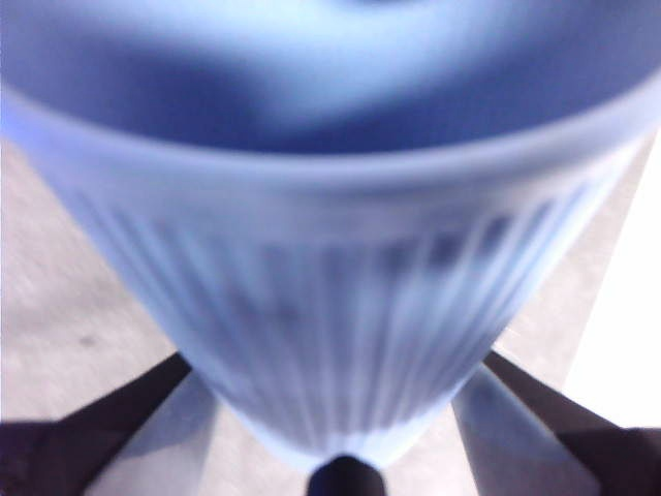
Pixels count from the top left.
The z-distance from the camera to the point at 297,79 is 14.6 centimeters.
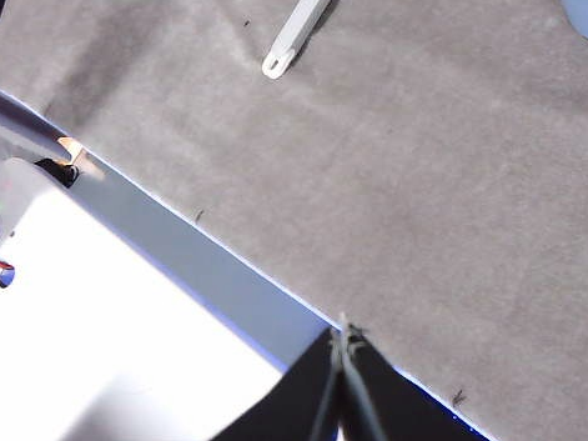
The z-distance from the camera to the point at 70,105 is 52.4 centimeters.
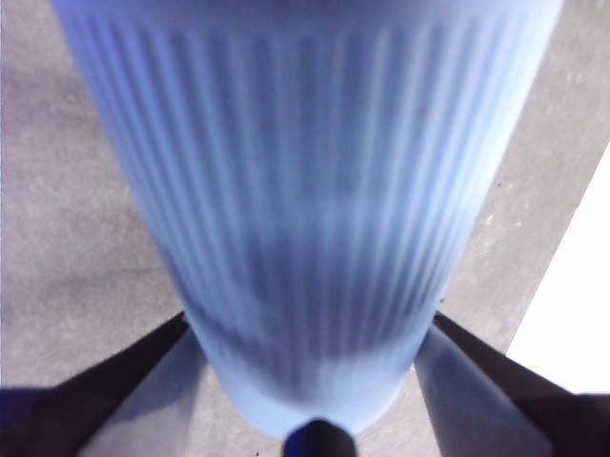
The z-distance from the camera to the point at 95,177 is 17.2 centimeters.
